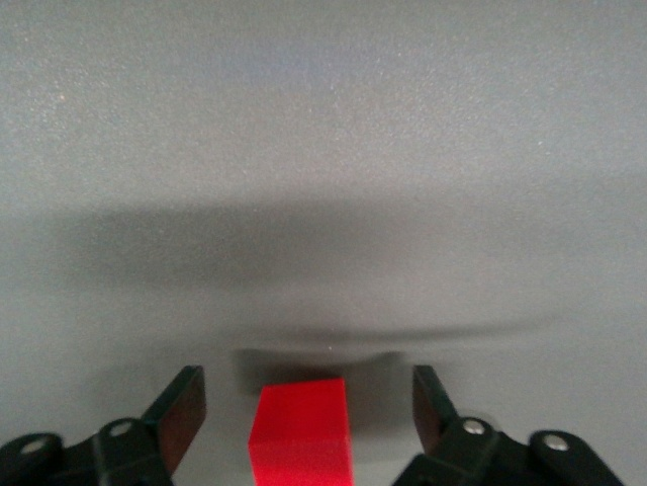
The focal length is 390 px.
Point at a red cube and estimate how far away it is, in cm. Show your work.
Location: (300, 430)
Edge pixels: (249, 438), (349, 431)
Span in the image = √((349 − 249)² + (438 − 431)²) = 100 px
True span ≈ 3.4 cm
Distance from the camera = focal length × true span ÷ span in the image = 390 × 3.4 ÷ 100 = 13.3 cm
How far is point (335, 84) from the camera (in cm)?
14.2
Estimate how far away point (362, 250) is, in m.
0.15
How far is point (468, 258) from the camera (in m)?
0.16
